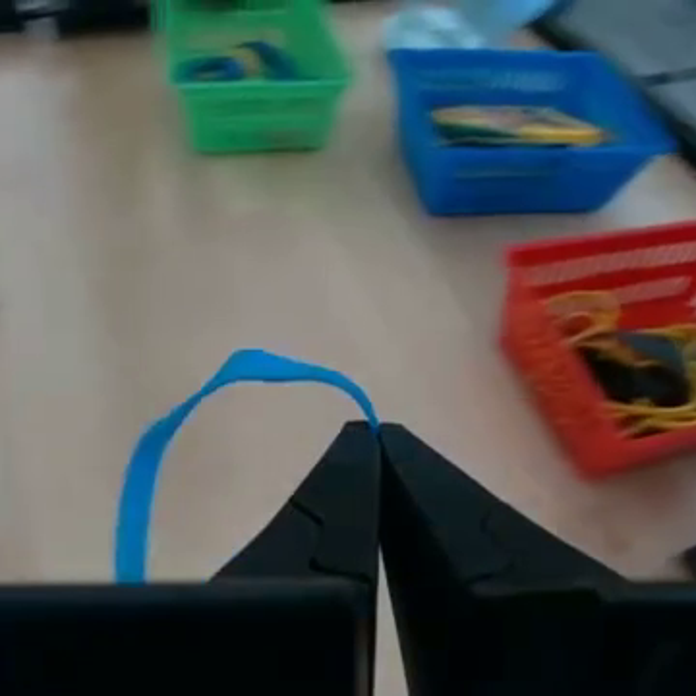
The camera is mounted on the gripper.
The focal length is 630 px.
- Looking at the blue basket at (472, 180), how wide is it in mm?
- 161 millimeters
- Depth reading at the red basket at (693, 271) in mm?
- 356 millimeters
